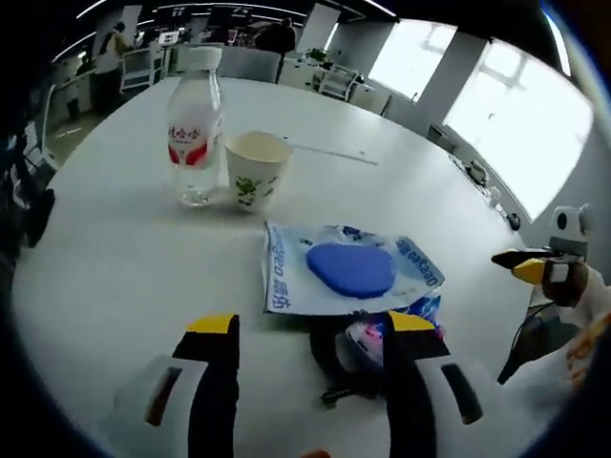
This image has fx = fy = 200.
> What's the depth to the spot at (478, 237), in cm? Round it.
47 centimeters
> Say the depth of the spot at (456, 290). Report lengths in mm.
278 millimeters
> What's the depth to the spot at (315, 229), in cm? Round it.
25 centimeters
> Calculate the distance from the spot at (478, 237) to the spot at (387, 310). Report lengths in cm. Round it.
54 centimeters
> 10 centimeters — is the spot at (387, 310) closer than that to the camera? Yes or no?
no
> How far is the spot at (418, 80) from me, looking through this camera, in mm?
2276 millimeters
